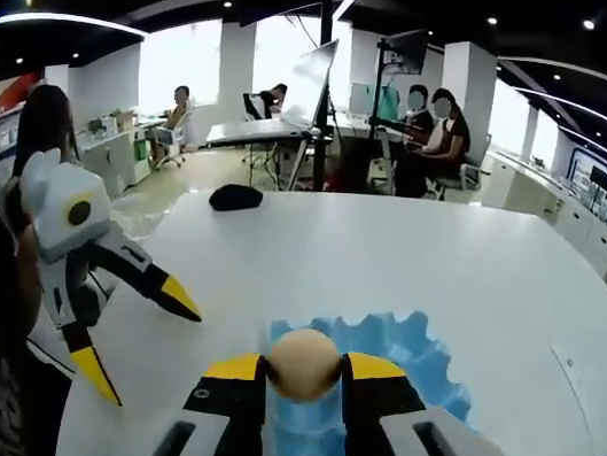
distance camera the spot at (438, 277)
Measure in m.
approx. 0.29 meters
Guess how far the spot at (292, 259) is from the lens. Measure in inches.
approx. 12 inches
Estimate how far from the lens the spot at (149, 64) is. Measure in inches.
approx. 124 inches
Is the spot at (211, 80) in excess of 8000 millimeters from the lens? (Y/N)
N
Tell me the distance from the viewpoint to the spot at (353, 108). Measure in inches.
approx. 149 inches
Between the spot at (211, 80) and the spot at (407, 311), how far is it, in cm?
approx. 468 centimeters
